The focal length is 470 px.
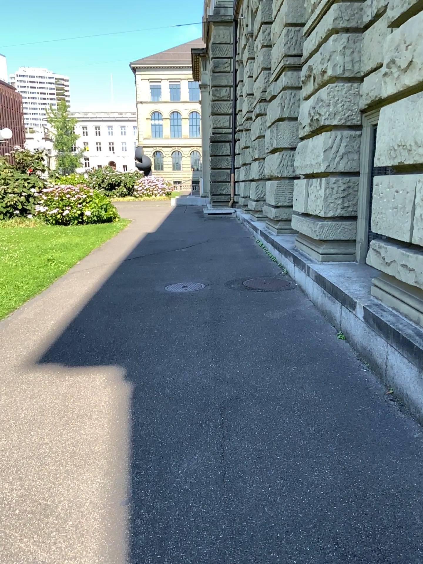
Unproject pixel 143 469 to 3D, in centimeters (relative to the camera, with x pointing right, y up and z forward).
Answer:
(-35, -101, 245)

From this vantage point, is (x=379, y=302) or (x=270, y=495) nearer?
(x=270, y=495)

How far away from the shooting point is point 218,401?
315cm

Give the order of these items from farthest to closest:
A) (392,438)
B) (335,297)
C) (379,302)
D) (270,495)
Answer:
(335,297), (379,302), (392,438), (270,495)

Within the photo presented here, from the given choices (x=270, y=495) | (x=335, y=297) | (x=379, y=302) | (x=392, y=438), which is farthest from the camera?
(x=335, y=297)

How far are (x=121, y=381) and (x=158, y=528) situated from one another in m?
1.58

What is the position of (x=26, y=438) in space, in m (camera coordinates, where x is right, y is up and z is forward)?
(-1.08, -0.96, 2.76)

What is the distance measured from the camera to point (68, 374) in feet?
12.0

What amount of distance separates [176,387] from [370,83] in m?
3.55

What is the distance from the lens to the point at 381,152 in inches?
136

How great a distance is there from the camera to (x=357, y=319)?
3.92 m

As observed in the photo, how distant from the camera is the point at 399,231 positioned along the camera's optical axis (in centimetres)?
333

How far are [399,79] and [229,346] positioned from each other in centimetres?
243

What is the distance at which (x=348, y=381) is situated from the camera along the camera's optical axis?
3.33m

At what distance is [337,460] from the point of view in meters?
2.43

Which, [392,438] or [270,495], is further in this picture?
[392,438]

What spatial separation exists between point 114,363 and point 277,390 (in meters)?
1.38

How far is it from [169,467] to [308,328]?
235 cm

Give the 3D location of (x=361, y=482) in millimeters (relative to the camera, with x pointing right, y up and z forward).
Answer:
(723, -991, 2254)

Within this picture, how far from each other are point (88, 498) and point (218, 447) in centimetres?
74

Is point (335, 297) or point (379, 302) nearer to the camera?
point (379, 302)

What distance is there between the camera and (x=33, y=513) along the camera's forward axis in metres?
2.14

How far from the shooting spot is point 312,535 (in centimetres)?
195
